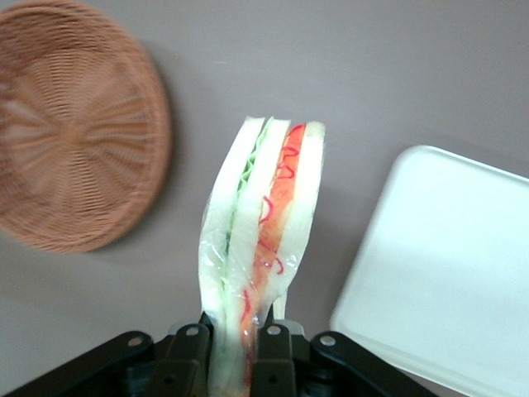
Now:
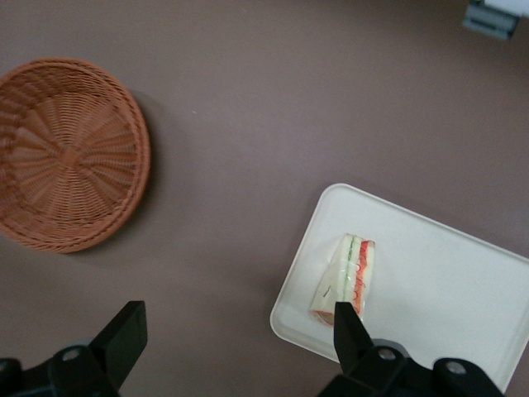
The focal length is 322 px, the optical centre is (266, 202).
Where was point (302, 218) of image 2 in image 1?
[372, 194]
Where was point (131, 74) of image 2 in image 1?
[135, 17]
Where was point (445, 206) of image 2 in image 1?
out of view
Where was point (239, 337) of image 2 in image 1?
hidden
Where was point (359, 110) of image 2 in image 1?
[450, 37]
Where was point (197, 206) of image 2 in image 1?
hidden
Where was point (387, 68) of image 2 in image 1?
out of view
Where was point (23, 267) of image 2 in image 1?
[38, 267]
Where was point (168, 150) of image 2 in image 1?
[191, 116]
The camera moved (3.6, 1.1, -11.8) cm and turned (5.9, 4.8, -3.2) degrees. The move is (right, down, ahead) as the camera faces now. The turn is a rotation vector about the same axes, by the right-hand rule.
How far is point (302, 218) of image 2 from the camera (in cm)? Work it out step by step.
Same point in image 1: (372, 194)
Lens distortion: small
Corrected for the turn = (372, 194) rotated by (-5.9, -4.8, 3.2) degrees = (343, 232)
Parallax in x = 343 - 302 = 41 px
Pixels from centre = 343 - 266 = 77 px
Depth = (focal length * move right - pixels from centre * move ahead) / parallax = (322 * 3.6 - 77 * (-11.8)) / 41 = (1159.2 - (-908.6)) / 41 = 2067.8 / 41 = 50.4 cm
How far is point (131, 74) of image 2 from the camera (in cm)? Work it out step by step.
Same point in image 1: (135, 17)
Lens distortion: small
Corrected for the turn = (135, 17) rotated by (-5.9, -4.8, 3.2) degrees = (120, 46)
Parallax in y = 46 - 74 = -28 px
Pixels from centre = 46 - 202 = -156 px
Depth = (focal length * move down - pixels from centre * move ahead) / parallax = (322 * 1.1 - (-156) * (-11.8)) / (-28) = (354.2 - 1840.8) / (-28) = -1486.6 / (-28) = 53.1 cm
